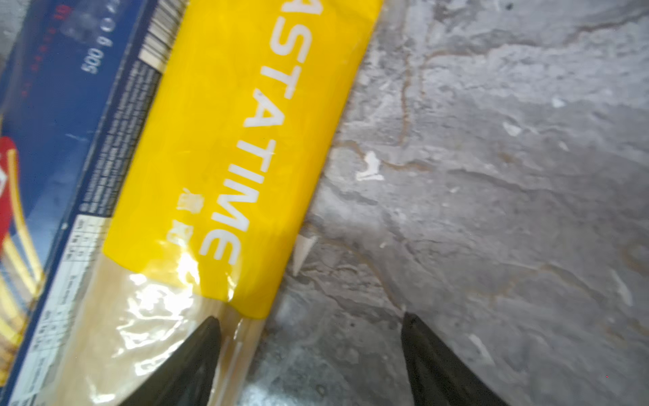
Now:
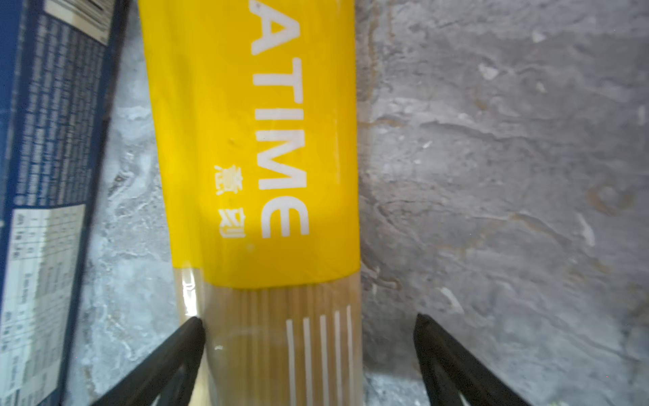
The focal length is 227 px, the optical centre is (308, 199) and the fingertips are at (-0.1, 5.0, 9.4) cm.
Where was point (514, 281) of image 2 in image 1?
[548, 336]
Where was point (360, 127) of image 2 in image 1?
[391, 168]
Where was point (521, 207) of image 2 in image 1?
[551, 258]
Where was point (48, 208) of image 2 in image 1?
[104, 217]
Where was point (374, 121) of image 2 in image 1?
[404, 164]
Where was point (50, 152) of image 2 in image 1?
[117, 168]
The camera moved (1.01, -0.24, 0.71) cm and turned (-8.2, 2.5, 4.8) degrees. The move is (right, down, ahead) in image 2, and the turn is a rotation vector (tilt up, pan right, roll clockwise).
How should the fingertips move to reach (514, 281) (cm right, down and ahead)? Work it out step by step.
Same point in image 1: (548, 336)
Lens distortion: small
Without the rotation = (548, 336) rotated by (8.2, -2.5, -4.8) degrees = (522, 273)
Shift in x = 522 - 514 = 8 px, too small to triangulate
Estimated depth ~ 9.2 cm
Right of the camera ~ 8.4 cm
Down from the camera ~ 3.1 cm
From the fingertips = (right, down, depth) - fingertips = (8.4, 3.1, 9.2) - (-0.1, 5.0, 9.4) = (8.5, -1.9, -0.2) cm
Between the fingers? no
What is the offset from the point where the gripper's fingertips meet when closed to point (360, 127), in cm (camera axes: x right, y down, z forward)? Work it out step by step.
Same point in image 1: (391, 168)
Lens distortion: small
Without the rotation = (391, 168) rotated by (8.2, -2.5, -4.8) degrees = (378, 128)
Shift in x = 378 - 360 = 18 px
Pixels from centre = 378 - 308 = 70 px
Depth = (focal length * move right - pixels from centre * move ahead) / shift = (227 * 1.01 - 70 * 0.71) / 18 = (229.27 - 49.7) / 18 = 179.57 / 18 = 10.0 cm
Right of the camera ~ 2.3 cm
Down from the camera ~ -2.9 cm
From the fingertips = (right, down, depth) - fingertips = (2.3, -2.9, 10.0) - (-0.1, 5.0, 9.4) = (2.4, -7.9, 0.6) cm
Between the fingers? no
